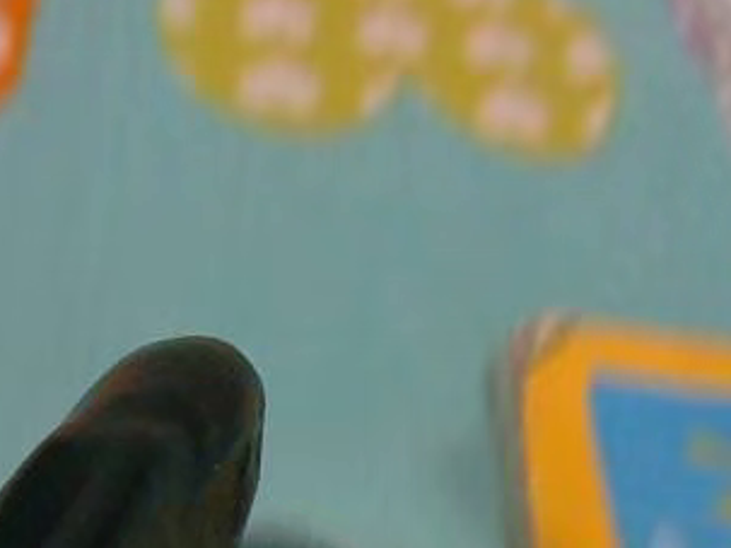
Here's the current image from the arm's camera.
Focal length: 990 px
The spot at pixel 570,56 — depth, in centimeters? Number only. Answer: 28.1
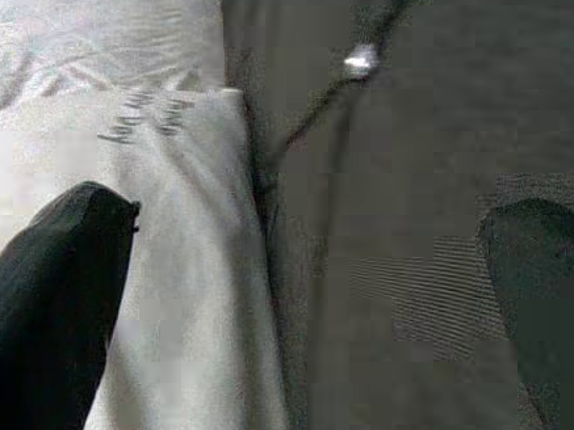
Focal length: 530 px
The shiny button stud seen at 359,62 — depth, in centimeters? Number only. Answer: 23.6
